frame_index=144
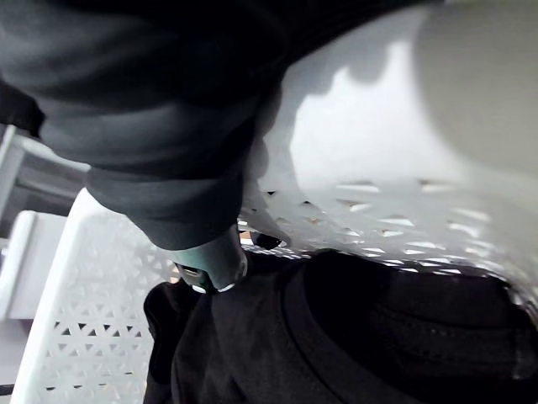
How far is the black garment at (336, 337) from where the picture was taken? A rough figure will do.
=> Roughly 97 mm
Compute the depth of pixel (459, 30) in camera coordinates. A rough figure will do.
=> Roughly 38 mm
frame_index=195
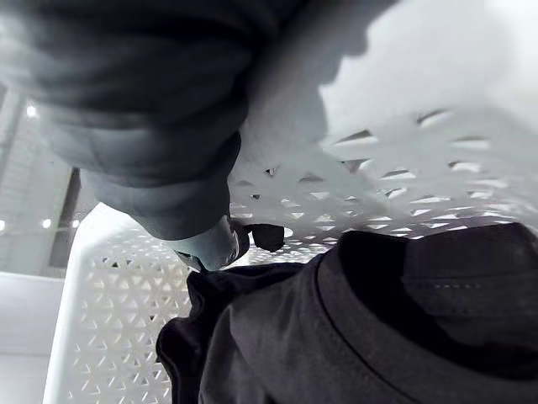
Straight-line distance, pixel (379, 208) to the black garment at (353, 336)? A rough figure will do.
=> Roughly 48 mm
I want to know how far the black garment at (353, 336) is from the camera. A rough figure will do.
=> Roughly 82 mm
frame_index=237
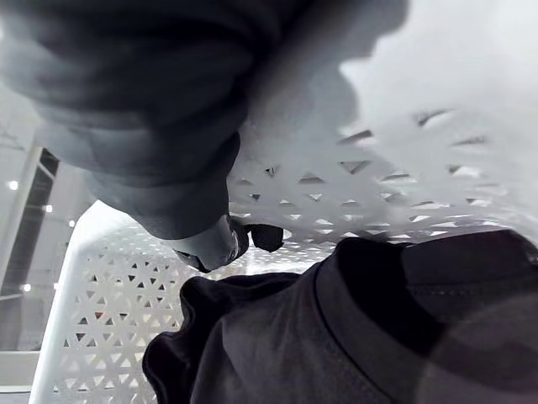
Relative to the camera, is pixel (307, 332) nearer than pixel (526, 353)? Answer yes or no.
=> No
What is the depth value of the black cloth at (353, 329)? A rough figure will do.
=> Roughly 85 mm
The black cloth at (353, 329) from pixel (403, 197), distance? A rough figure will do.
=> Roughly 47 mm
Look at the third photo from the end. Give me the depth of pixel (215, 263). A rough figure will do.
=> Roughly 88 mm
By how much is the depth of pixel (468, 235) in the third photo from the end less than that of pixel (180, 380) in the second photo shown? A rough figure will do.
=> 97 mm
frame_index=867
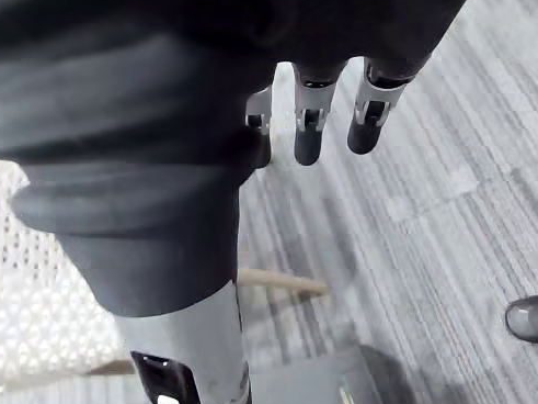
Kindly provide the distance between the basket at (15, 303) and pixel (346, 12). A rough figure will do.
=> Roughly 338 mm
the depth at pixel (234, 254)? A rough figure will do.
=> Roughly 72 mm
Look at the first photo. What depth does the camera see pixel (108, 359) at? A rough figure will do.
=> Roughly 176 mm
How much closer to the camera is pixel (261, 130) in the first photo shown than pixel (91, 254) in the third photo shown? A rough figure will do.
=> 135 mm
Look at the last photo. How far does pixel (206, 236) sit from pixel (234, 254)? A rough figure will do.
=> Roughly 12 mm
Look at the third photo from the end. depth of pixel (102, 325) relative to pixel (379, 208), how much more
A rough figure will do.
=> Roughly 103 mm
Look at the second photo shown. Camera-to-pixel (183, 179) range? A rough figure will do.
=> Roughly 63 mm
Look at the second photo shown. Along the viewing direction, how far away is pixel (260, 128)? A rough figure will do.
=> Roughly 66 mm
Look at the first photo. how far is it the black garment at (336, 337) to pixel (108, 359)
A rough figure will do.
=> Roughly 168 mm
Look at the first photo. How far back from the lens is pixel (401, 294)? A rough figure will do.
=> Roughly 107 mm
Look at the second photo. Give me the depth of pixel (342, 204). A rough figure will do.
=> Roughly 100 mm
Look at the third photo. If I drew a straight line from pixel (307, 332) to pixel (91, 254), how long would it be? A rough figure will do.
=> Roughly 189 mm
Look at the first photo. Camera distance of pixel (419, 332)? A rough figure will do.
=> Roughly 98 mm
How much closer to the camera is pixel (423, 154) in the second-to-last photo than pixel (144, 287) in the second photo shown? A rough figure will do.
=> 164 mm
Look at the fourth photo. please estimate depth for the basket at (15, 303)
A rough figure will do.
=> Roughly 274 mm
